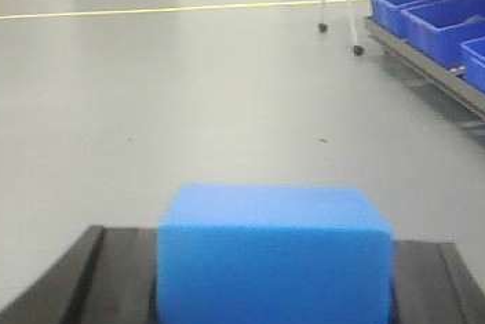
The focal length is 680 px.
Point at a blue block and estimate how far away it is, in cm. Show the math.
Position in the image: (276, 273)
Opposite edges: (158, 315), (387, 317)
Span in the image = √((387 − 158)² + (317 − 315)²) = 229 px
Actual span ≈ 3.2 cm
Depth = focal length × actual span / span in the image = 680 × 3.2 / 229 = 9.5 cm
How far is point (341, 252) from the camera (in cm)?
9.3
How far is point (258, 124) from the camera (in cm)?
256.9
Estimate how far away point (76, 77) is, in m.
3.041
